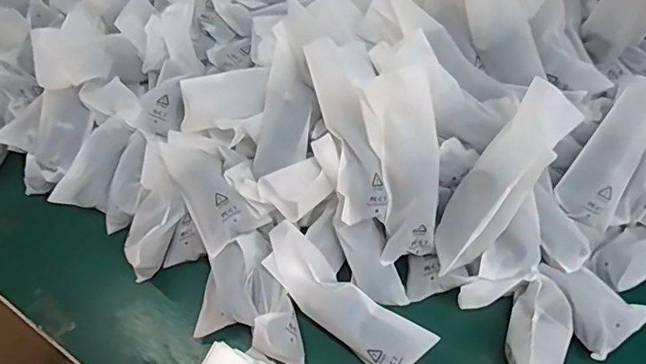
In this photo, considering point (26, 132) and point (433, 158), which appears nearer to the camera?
point (433, 158)

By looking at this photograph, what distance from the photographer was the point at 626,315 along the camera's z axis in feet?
1.217

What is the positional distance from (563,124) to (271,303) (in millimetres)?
243

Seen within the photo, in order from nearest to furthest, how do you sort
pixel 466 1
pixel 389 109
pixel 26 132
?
1. pixel 389 109
2. pixel 466 1
3. pixel 26 132

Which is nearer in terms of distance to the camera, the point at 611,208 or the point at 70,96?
the point at 611,208

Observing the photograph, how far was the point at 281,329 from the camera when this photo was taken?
37.0cm

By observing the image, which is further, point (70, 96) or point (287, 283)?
point (70, 96)

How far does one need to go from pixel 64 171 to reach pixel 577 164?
1.485 ft

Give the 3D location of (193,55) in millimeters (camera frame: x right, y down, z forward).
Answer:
(-127, -124, 489)

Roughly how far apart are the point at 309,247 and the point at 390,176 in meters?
0.086

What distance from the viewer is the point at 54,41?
42.7 cm

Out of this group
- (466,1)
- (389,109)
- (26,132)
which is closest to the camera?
(389,109)

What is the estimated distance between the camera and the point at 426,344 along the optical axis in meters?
0.367

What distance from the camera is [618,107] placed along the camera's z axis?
42.6cm

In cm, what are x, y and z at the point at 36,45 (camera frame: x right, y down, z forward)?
(-24.3, -11.6, 41.9)

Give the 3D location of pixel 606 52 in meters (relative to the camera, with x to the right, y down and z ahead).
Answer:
(0.263, -0.120, 0.472)

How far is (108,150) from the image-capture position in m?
0.465

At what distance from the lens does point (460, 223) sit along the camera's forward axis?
37.8cm

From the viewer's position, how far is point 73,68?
0.445 meters

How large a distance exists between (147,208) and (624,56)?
18.77 inches

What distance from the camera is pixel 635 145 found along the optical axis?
41.6 cm

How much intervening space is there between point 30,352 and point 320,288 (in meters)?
0.938

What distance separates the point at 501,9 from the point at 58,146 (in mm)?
407
